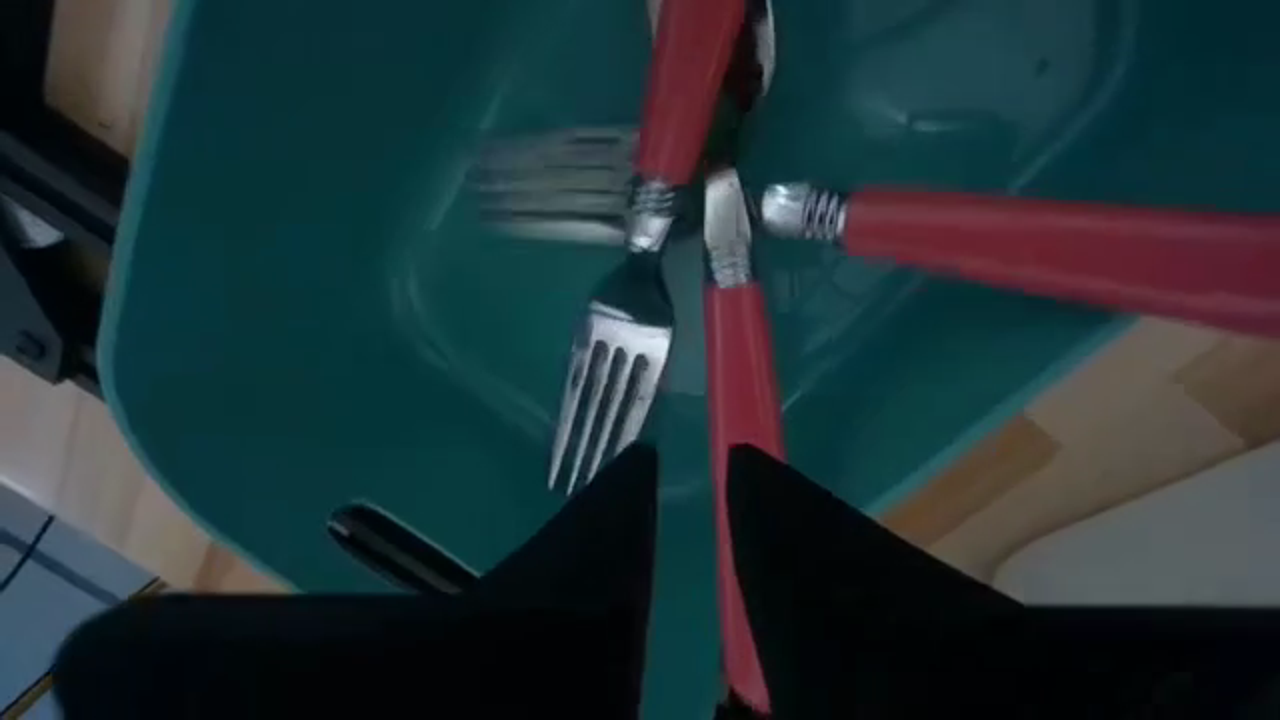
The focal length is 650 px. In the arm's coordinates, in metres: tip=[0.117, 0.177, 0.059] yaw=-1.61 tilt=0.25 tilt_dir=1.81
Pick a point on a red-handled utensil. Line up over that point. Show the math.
Red-handled utensil: at (741, 381)
Spot straight below the gripper: (730, 391)
Error right in the picture ≈ 0.002 m
Error up in the picture ≈ 0.002 m
Picture right, in the arm's axes = (cos(yaw), sin(yaw)) = (cos(-1.61), sin(-1.61)) = (-0.039, -0.999)
Picture up, in the arm's axes = (-sin(yaw), cos(yaw)) = (0.999, -0.039)
Move = error right × picture right + error up × picture up = 0.002 × (-0.039, -0.999) + 0.002 × (0.999, -0.039) = (0.002, -0.002) m
New position = tip + move = (0.117, 0.177) + (0.002, -0.002) = (0.119, 0.175) m
Length of the move = √(0.002² + (-0.002)²) = 0.003 m
Lined up before moving (within 0.02 m)? 0.003 < 0.02, so yes
